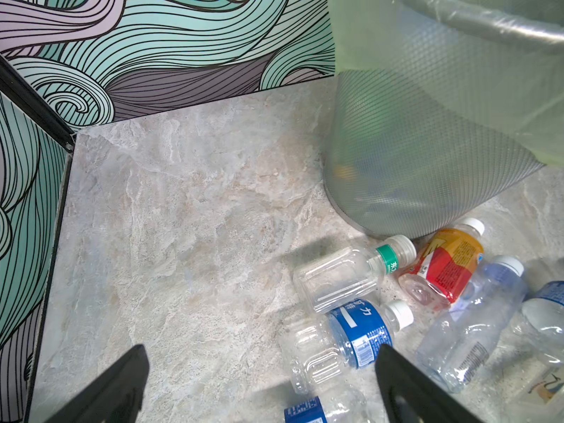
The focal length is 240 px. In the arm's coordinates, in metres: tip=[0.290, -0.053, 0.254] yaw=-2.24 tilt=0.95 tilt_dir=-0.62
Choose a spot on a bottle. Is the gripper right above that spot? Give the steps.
Bottle: at (331, 281)
Where the gripper would land: (275, 347)
Gap right in the picture ≈ 0.082 m
Gap up in the picture ≈ 0.079 m
Picture right, in the arm's axes = (cos(yaw), sin(yaw)) = (cos(-2.24), sin(-2.24)) = (-0.620, -0.784)
Picture up, in the arm's axes = (-sin(yaw), cos(yaw)) = (0.784, -0.620)
Move = gap right * picture right + gap up * picture up = 0.082 * (-0.620, -0.784) + 0.079 * (0.784, -0.620) = (0.011, -0.113) m
Target = tip + move = (0.290, -0.053) + (0.011, -0.113) = (0.301, -0.166) m
Distance to move = sqrt(0.011^2 + (-0.113)^2) = 0.114 m
Lined up (within 0.02 m)? 0.114 >= 0.02, so no
